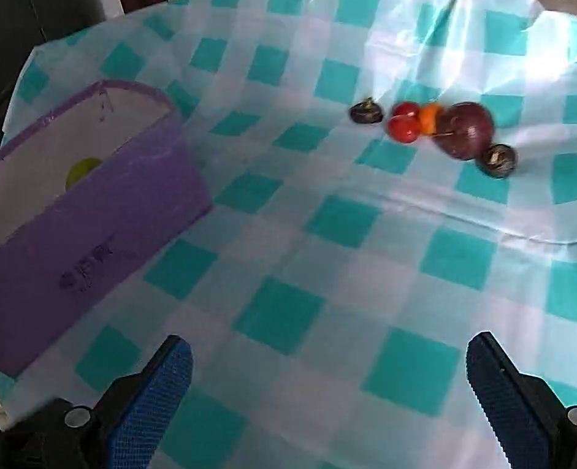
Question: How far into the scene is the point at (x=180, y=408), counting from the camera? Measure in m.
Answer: 0.245 meters

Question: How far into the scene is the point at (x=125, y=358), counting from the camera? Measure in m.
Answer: 0.282 meters

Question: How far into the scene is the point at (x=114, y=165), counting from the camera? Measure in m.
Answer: 0.279 meters

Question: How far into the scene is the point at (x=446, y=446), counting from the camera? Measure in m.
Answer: 0.192 meters

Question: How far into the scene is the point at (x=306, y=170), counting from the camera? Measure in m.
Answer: 0.400 meters

